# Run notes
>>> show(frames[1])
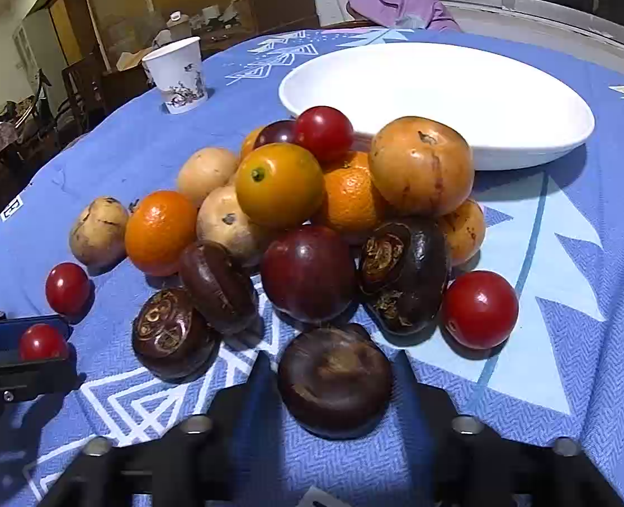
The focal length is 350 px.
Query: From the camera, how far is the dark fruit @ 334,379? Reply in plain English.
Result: The distance from the camera to the dark fruit @ 334,379 is 10.6 cm.
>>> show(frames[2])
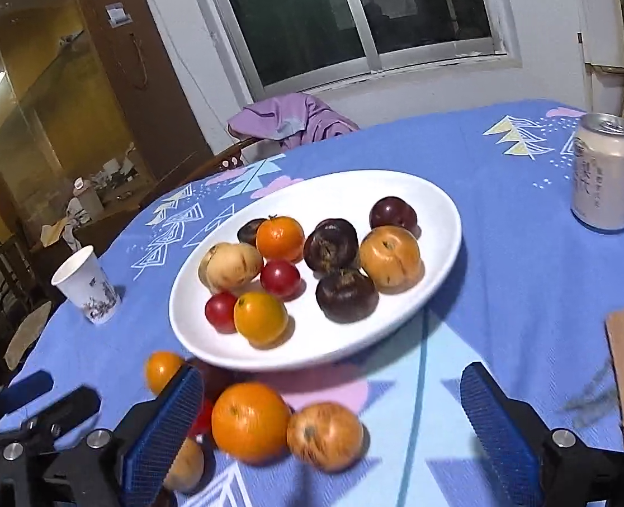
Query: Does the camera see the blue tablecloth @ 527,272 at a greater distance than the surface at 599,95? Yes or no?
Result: no
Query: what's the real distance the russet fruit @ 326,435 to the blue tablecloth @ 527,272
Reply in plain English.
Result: The 3D distance between the russet fruit @ 326,435 and the blue tablecloth @ 527,272 comes to 18.6 cm.
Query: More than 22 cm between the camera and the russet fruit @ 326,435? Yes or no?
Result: no
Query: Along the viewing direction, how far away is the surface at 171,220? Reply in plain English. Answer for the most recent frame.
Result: From where the picture was taken, the surface at 171,220 is about 56.8 cm away.
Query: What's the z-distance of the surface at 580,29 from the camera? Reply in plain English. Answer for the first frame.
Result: The distance from the camera to the surface at 580,29 is 78.9 cm.
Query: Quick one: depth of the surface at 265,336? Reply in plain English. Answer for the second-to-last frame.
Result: The picture puts the surface at 265,336 at a depth of 14.7 cm.
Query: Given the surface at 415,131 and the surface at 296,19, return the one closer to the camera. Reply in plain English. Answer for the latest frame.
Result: Looking at the surface at 415,131 and the surface at 296,19, what sits nearer the lens is the surface at 415,131.
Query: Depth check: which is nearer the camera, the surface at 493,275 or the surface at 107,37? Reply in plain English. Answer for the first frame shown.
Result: Between the surface at 107,37 and the surface at 493,275, the nearer to the camera turns out to be the surface at 493,275.
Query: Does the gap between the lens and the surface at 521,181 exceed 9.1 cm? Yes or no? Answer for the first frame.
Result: yes
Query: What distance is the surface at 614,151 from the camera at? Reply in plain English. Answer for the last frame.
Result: The range from the camera to the surface at 614,151 is 17.7 cm.
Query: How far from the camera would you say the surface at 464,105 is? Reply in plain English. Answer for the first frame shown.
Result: The distance between the lens and the surface at 464,105 is 25.9 cm.
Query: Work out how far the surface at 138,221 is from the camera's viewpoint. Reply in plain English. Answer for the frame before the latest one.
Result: The estimated depth of the surface at 138,221 from the camera is 16.3 cm.
